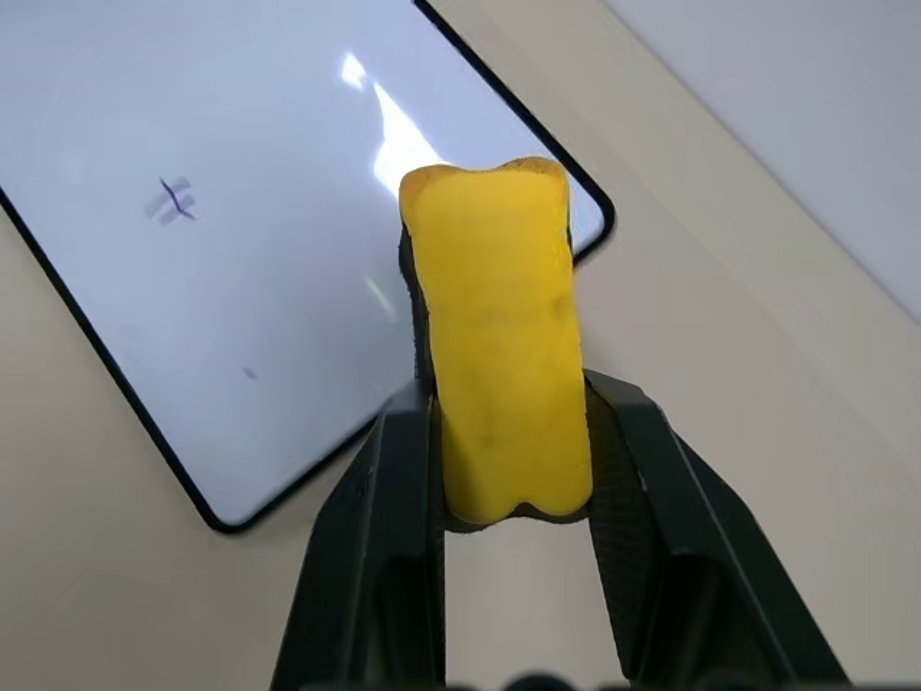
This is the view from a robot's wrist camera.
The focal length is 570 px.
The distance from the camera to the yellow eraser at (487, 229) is 3.4 inches.
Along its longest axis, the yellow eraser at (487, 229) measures 2.1 inches.
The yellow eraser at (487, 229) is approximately 0.9 inches in width.
